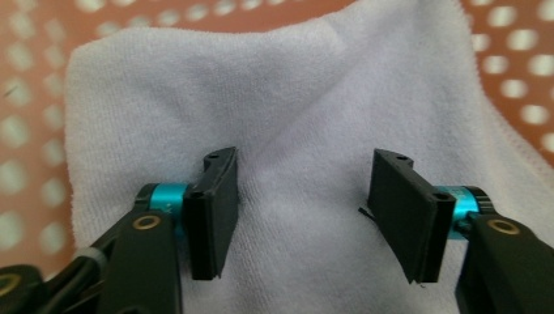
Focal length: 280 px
(1) Less than 20 centimetres from the camera: is that where the towel at column 294, row 84 is? Return a boolean.
Solution: True
(2) Would you say the point at column 324, row 258 or the point at column 511, row 55 is farther from the camera?
Solution: point at column 511, row 55
(3) The point at column 218, row 92 is how far from the camera (centimeters)? Just the number.
Solution: 10.7
(4) How far is the point at column 474, row 178 from me, looking through this camera (centimeters)? Just the number.
Solution: 11.7
(5) The point at column 177, row 203: less than 4 centimetres from camera? Return a boolean.
Solution: False
(6) Report the depth value at the point at column 58, row 88. Answer in centimeters. Just the number.
Solution: 9.3
(7) What's the distance to the point at column 329, row 128 from the camera position (centimeters)? Just the number.
Solution: 12.3
